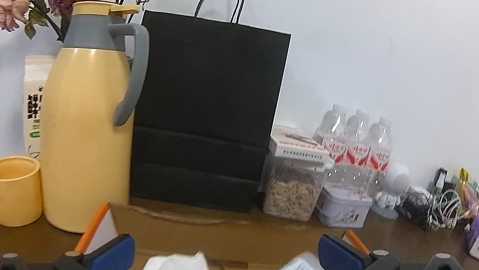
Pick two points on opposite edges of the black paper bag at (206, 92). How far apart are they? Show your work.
True size ≈ 32.6 cm
Edge pixels: (191, 205), (217, 20)
Size in the image = √((217 - 191)² + (205 - 20)²) = 187 px
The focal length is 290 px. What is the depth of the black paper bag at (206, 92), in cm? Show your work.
Depth = focal length · true size / size in the image = 290 · 32.6 / 187 = 50.6 cm
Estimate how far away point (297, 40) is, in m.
0.547
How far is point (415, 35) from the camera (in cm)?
54.6
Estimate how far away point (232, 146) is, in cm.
49.3
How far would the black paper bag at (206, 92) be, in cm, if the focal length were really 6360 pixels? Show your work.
Depth = focal length · true size / size in the image = 6360 · 32.6 / 187 = 1108.7 cm
